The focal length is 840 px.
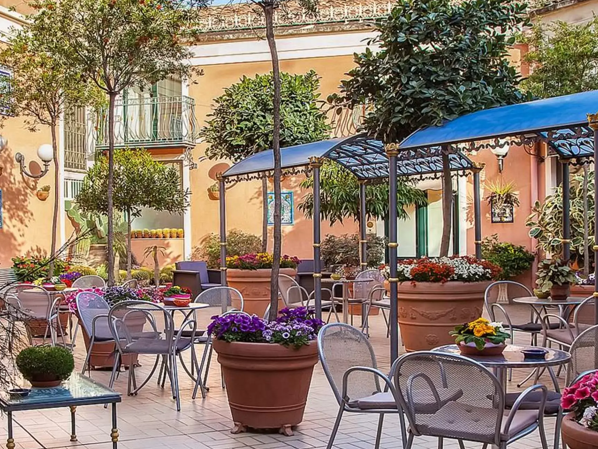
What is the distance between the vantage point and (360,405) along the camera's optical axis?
4496mm

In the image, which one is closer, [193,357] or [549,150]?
[193,357]

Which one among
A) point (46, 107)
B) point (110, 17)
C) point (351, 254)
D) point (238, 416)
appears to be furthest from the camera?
point (351, 254)

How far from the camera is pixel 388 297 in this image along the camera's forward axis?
9898 mm

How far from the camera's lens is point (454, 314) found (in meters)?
8.80

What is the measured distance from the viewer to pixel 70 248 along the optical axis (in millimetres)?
16090

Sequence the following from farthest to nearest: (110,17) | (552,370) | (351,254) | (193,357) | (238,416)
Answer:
1. (351,254)
2. (110,17)
3. (193,357)
4. (238,416)
5. (552,370)

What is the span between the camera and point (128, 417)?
20.4 ft

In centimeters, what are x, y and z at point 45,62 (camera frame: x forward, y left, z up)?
(1240, 372, 236)

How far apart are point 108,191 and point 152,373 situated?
8.87 ft

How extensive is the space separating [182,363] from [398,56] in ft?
16.1

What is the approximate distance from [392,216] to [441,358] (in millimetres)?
4676

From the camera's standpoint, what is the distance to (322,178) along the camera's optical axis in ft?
52.8

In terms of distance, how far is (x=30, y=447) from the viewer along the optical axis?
5315mm

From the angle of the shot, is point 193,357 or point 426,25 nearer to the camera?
point 193,357

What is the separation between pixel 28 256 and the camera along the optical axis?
569 inches

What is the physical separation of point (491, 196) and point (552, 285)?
7234 mm

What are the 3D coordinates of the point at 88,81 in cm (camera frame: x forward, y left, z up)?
(1247, 311, 210)

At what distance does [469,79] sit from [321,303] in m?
3.57

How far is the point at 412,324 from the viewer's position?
8917mm

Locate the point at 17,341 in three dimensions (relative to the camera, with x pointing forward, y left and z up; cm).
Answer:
(466, 158, -66)

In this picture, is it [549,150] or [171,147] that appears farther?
[171,147]

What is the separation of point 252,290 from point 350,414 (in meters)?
5.69
